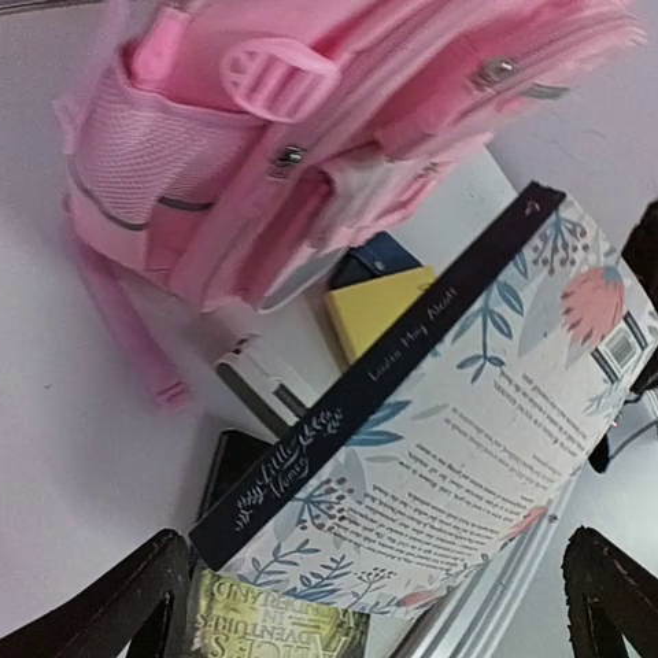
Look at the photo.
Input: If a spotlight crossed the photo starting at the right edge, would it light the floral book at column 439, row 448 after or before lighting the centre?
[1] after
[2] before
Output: [2]
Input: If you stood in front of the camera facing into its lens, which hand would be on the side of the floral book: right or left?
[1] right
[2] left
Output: [2]
